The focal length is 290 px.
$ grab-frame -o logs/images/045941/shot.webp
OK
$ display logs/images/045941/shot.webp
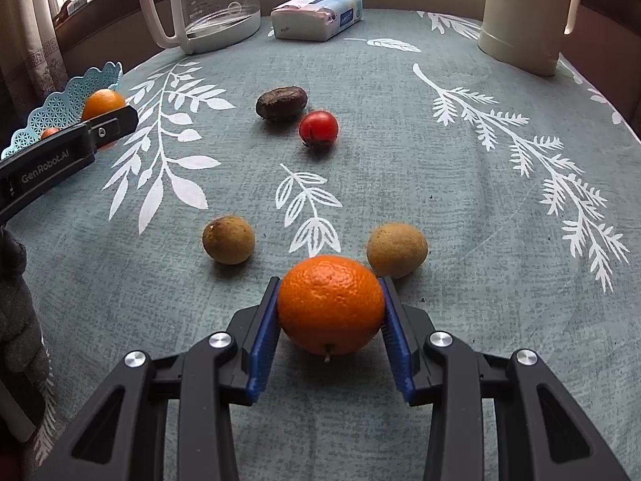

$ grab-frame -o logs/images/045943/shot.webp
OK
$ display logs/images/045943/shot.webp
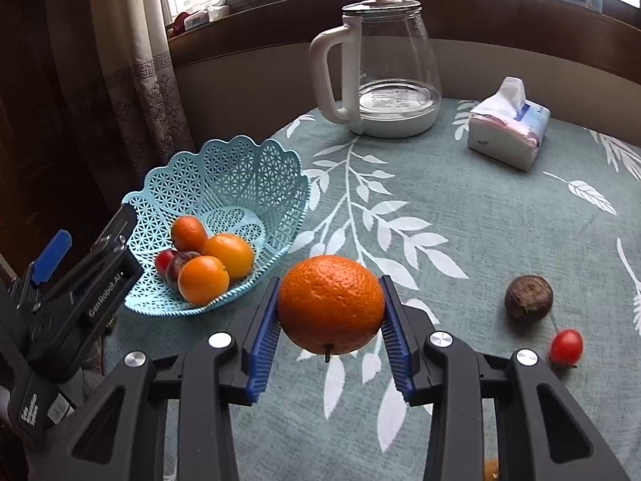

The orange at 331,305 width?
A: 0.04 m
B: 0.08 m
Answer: A
